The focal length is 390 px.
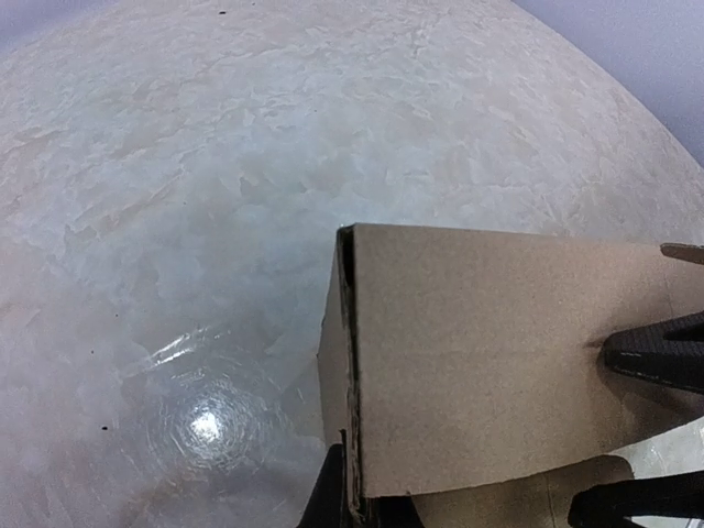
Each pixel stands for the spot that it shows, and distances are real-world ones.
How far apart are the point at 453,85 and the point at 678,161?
32.3 cm

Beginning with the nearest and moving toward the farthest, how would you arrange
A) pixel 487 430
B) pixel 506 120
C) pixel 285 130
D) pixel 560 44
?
pixel 487 430, pixel 285 130, pixel 506 120, pixel 560 44

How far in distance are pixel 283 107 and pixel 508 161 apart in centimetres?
16.9

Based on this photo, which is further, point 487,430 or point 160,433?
point 160,433

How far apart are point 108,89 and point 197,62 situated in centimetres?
7.6

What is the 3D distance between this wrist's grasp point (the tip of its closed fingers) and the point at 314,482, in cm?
7.0

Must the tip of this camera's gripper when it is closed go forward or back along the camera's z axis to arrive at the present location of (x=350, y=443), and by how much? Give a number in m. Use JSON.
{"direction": "back", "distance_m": 0.028}

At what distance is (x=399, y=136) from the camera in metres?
0.26

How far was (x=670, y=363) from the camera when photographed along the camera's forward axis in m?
0.07

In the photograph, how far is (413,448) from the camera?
0.212ft

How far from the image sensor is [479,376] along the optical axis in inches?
2.85

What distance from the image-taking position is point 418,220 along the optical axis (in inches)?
8.86

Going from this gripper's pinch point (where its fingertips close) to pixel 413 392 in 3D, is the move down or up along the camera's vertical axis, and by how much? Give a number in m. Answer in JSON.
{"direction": "up", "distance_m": 0.027}

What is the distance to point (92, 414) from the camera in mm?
141

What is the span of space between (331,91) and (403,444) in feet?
0.87

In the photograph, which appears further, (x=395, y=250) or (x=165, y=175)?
(x=165, y=175)

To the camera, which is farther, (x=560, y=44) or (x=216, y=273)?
(x=560, y=44)

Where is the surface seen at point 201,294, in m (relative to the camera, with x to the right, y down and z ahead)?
(-0.074, 0.014, 0.180)

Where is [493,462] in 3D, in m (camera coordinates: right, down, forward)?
(0.027, 0.038, 0.065)

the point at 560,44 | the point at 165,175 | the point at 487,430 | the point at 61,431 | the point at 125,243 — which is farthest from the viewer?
the point at 560,44

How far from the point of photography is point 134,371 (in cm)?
15.5

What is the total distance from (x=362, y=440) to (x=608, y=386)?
60 mm

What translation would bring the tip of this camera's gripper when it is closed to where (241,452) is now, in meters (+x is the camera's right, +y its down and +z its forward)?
(-0.049, 0.030, 0.055)

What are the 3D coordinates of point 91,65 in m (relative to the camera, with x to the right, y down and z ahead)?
(-0.229, -0.174, 0.255)

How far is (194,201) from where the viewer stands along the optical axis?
205 millimetres

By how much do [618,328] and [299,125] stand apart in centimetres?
22.4

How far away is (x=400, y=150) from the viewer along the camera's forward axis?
25.2 centimetres
